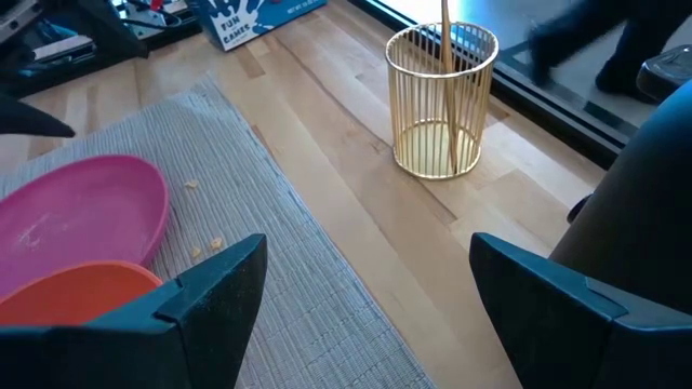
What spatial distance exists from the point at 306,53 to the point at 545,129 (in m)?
0.313

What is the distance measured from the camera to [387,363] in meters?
0.219

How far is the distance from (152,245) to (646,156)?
30.2 cm

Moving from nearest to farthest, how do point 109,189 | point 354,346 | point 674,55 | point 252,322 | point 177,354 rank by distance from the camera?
point 177,354, point 252,322, point 674,55, point 354,346, point 109,189

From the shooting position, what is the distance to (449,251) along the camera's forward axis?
26.3 cm

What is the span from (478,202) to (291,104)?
0.779 ft

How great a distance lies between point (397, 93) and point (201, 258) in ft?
0.673

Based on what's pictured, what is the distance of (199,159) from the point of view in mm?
373

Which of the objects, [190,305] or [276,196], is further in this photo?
[276,196]

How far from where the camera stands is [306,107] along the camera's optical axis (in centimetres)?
40.3

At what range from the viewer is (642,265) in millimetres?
130

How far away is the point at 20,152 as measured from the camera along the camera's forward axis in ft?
1.422

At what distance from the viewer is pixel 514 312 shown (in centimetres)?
8.9

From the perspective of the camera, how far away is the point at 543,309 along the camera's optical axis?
79mm

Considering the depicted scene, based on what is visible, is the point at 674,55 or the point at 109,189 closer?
the point at 674,55

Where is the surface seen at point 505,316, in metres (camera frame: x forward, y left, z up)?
(0.093, -0.042, -0.031)

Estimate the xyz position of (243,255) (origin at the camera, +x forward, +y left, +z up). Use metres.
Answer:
(0.089, 0.025, -0.015)
